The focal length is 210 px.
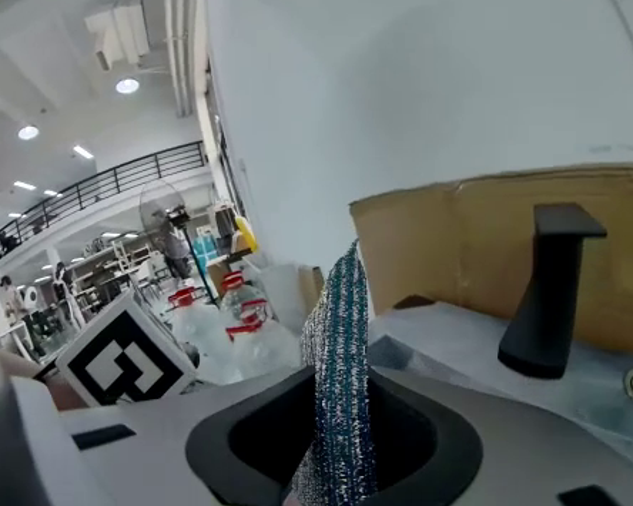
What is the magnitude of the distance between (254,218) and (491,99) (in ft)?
5.52

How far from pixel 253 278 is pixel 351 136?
774 mm

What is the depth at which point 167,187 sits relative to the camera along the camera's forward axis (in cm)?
441.0

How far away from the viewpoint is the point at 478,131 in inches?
8.83

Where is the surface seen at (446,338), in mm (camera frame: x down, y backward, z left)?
(116, -247, -173)

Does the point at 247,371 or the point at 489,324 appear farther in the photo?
the point at 247,371

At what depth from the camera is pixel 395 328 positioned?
1.018 ft

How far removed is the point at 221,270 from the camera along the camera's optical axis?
2.20 m

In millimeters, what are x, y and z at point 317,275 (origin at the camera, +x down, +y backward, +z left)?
(92, -874, -2)

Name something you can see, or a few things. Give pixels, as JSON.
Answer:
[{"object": "scrubber", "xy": [337, 379]}]

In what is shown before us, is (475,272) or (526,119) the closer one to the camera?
(526,119)

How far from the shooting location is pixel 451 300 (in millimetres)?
327

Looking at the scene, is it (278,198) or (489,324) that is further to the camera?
(278,198)

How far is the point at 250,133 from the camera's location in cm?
118.3

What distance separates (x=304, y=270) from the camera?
3.081 ft

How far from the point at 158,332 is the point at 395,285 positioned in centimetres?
43.7

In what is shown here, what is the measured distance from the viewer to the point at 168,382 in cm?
10.6

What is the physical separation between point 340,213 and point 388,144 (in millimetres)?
258
